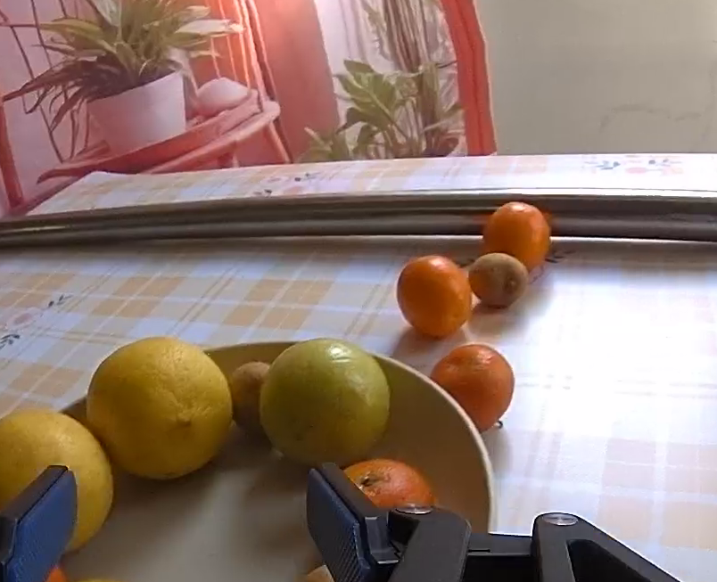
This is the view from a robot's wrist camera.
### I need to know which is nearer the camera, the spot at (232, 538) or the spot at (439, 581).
The spot at (439, 581)

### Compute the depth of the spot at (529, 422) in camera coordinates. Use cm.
Approx. 25 centimetres

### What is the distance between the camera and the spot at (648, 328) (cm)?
Approx. 29 centimetres

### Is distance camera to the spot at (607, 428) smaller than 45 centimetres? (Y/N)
Y

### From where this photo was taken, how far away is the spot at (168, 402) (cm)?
Approx. 23 centimetres

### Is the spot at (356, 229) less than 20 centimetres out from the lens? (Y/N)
N

